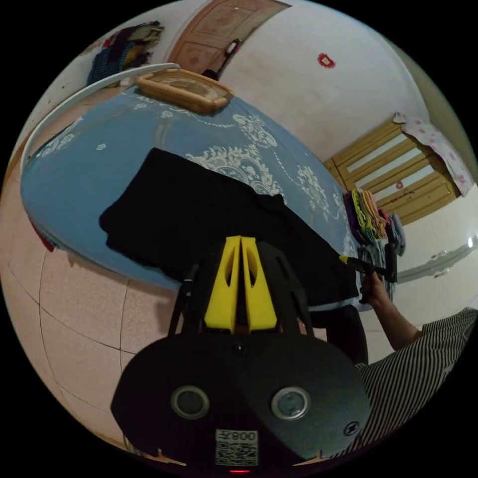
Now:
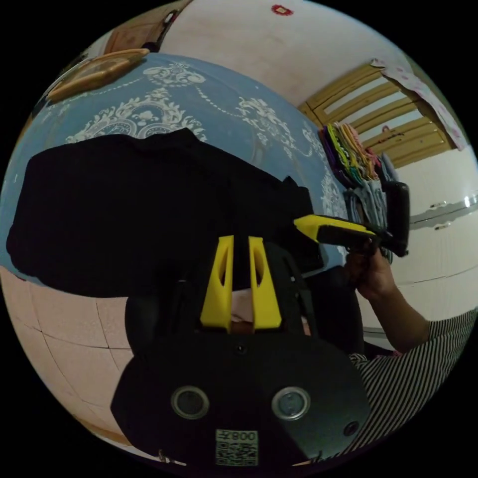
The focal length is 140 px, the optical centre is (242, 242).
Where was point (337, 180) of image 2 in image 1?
[354, 238]
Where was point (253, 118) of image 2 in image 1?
[306, 187]
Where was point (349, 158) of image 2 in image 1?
[366, 220]
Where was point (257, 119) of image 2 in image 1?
[308, 188]
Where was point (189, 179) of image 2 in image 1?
[284, 232]
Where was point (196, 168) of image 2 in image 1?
[287, 226]
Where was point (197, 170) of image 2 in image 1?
[288, 227]
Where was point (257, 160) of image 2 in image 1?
[311, 223]
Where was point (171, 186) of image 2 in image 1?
[276, 235]
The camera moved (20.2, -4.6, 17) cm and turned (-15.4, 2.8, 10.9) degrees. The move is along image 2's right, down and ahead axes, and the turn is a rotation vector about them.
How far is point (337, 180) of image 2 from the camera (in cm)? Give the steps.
In image 1: (354, 238)
Lens distortion: too large to triangulate
Depth by eye: about 76.9 cm
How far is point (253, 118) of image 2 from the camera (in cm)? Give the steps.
In image 1: (306, 187)
Lens distortion: too large to triangulate
Depth by eye: about 42.5 cm
